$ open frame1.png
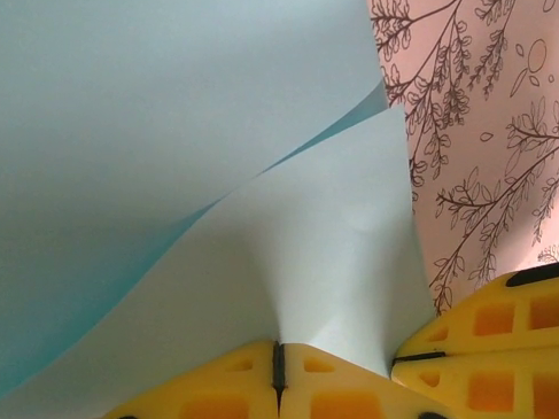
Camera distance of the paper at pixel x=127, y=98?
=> The paper at pixel x=127, y=98 sits about 6.4 centimetres away.
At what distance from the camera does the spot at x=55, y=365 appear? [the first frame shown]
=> About 6.8 centimetres.
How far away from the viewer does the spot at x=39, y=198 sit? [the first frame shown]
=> The depth is 6.1 centimetres.
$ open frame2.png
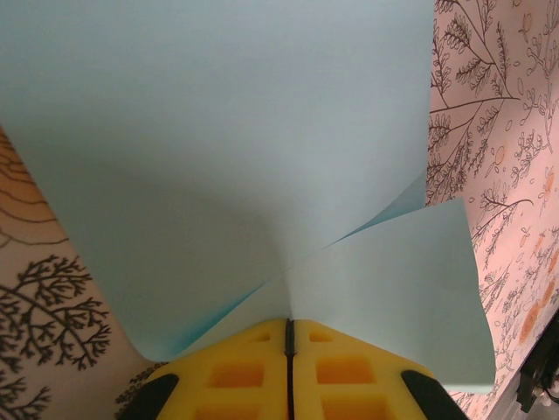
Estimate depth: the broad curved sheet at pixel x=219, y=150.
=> About 6.9 centimetres.
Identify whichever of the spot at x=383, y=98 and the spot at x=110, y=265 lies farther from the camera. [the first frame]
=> Farther: the spot at x=383, y=98
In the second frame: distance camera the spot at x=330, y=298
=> Around 10.2 centimetres.
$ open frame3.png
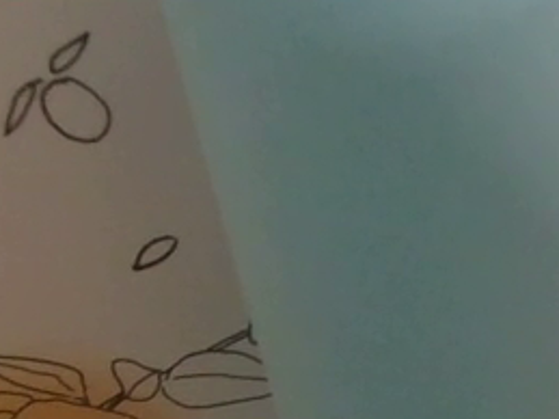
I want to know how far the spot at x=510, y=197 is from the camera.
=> Approximately 8.0 centimetres.
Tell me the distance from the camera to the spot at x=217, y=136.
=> It's 7.6 centimetres away.
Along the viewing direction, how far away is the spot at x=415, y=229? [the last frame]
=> Somewhere near 8.0 centimetres.
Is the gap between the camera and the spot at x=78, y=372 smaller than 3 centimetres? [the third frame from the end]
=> no
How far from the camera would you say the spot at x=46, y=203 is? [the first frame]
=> Its depth is about 6.2 centimetres.
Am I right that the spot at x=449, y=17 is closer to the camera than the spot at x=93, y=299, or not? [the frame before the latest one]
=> no
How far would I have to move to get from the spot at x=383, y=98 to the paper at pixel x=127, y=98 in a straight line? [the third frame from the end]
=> Roughly 5.3 centimetres in a straight line.
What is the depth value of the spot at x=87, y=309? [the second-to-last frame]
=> Close to 6.0 centimetres.
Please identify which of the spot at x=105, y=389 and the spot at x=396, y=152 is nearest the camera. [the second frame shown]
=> The spot at x=105, y=389 is closer to the camera.
